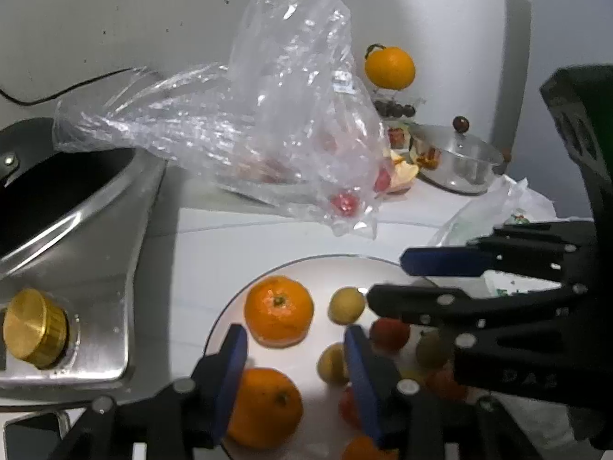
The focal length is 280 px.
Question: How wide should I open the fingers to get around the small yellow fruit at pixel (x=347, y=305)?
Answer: around 2.4 cm

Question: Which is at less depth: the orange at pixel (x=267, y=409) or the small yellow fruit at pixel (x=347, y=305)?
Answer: the orange

